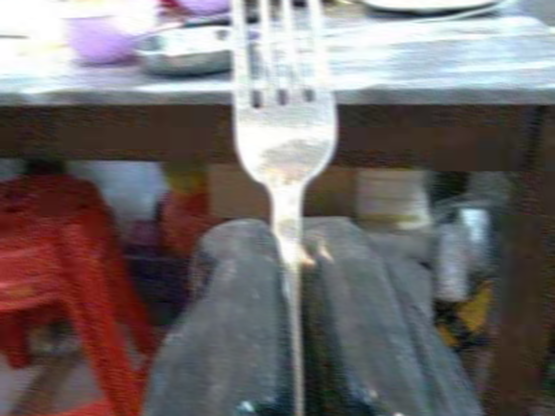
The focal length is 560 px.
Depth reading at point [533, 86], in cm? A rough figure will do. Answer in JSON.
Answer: {"result_cm": 53}
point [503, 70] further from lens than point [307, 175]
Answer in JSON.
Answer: {"result": true}
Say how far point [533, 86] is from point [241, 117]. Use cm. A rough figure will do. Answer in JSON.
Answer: {"result_cm": 48}
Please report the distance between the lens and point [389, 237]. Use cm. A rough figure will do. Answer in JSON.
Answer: {"result_cm": 113}
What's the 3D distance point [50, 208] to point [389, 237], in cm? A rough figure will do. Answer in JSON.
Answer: {"result_cm": 65}
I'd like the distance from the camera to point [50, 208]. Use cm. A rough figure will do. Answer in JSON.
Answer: {"result_cm": 91}
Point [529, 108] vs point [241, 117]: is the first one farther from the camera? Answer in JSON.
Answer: {"result": true}
